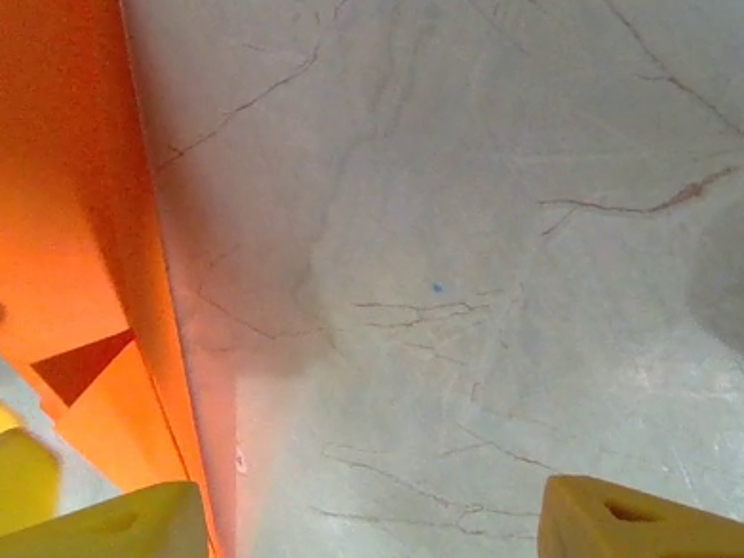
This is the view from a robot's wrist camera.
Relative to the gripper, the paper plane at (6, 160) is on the left.
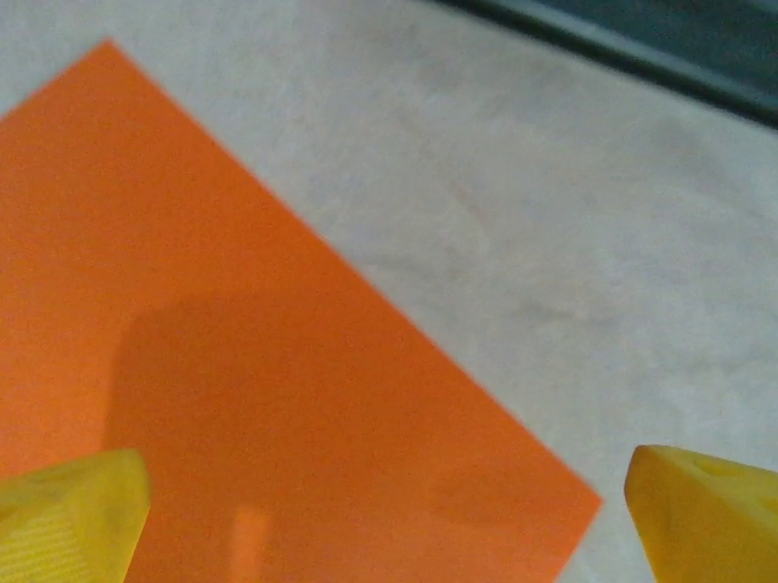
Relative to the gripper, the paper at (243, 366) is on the left.
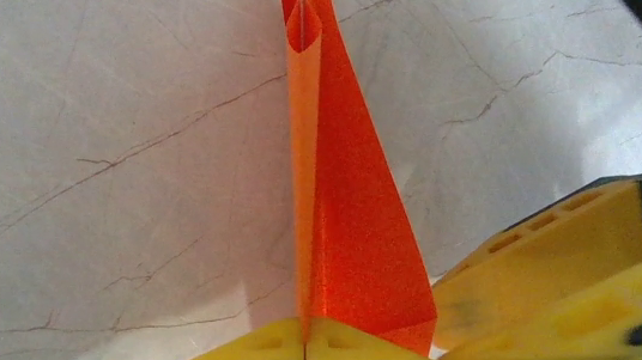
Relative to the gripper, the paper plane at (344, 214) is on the right.
